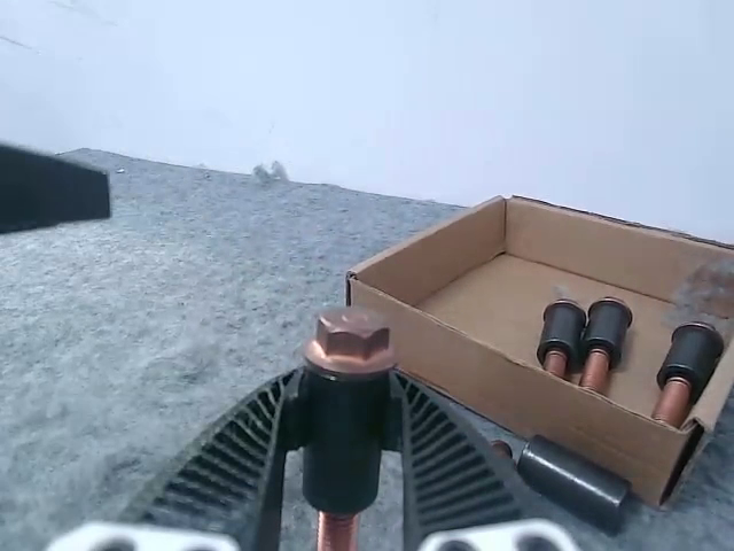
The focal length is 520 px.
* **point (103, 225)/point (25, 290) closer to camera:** point (25, 290)
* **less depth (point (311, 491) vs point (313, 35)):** point (311, 491)
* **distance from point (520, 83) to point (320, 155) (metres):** 0.190
